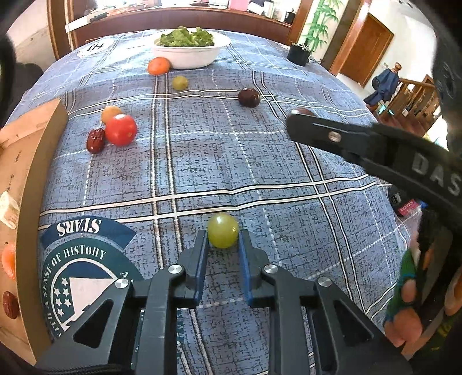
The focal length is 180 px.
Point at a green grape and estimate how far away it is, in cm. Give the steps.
Location: (222, 227)
Opposite edges: (223, 213), (223, 248)
Span in pixels = 248 - 213 = 35 px
Actual span: about 2.4 cm
Depth = focal length * actual span / span in pixels = 180 * 2.4 / 35 = 12.3 cm
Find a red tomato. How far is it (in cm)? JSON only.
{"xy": [121, 128], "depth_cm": 14.1}
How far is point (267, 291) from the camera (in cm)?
6.8
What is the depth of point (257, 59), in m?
0.32
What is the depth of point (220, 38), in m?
0.24
